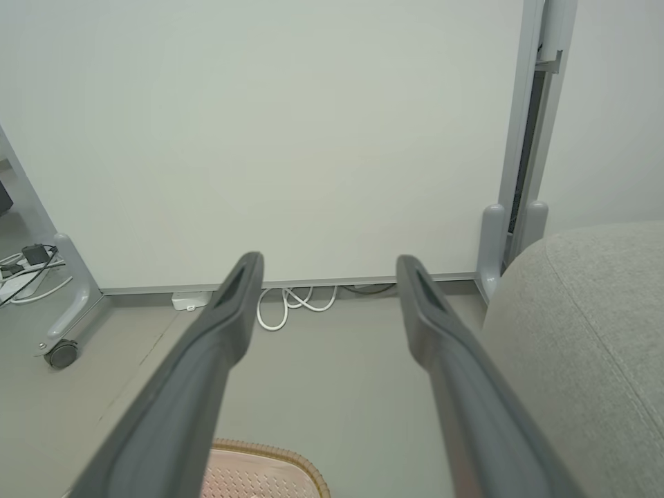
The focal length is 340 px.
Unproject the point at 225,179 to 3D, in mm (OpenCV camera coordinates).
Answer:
(-210, -137, 664)

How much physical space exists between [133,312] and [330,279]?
0.539m

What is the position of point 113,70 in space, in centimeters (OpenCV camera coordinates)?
(-37.8, -31.0, 57.0)

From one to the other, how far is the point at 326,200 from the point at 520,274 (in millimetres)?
391

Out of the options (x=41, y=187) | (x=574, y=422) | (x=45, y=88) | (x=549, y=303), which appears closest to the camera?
(x=574, y=422)

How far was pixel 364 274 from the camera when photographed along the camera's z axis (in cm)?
76.2

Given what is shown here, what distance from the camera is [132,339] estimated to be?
0.795 m

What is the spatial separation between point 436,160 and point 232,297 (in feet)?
1.941

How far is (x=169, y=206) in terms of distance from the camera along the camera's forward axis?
708mm

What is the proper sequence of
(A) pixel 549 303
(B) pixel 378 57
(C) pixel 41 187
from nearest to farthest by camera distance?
(A) pixel 549 303 → (B) pixel 378 57 → (C) pixel 41 187

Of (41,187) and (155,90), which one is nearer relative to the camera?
(155,90)

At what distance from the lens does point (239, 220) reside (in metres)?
0.711

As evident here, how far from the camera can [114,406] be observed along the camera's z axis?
25.27 inches

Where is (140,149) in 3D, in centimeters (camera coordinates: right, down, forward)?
(-36.9, -19.1, 64.4)

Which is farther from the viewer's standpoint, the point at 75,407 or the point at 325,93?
the point at 75,407

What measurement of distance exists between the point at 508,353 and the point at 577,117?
17.46 inches

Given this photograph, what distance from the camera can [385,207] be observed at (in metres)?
0.669

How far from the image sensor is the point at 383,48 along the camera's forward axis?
52.2 cm

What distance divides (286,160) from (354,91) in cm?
17.3

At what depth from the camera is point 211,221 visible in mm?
718

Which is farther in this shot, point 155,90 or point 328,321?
point 328,321

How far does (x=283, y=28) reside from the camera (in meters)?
0.519

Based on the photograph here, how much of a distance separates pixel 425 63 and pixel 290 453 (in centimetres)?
58.2
